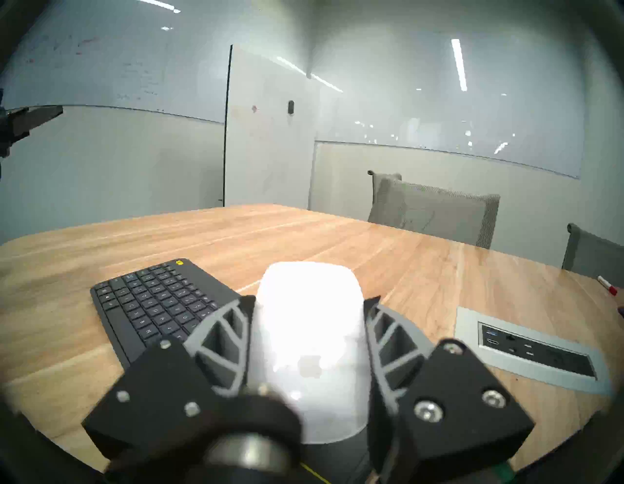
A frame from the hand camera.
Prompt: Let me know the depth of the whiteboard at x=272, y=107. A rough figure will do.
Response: Roughly 214 cm.

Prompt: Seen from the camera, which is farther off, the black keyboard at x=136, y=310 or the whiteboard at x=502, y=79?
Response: The whiteboard.

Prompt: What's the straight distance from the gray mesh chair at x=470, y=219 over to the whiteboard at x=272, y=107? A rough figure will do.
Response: Roughly 200 cm.

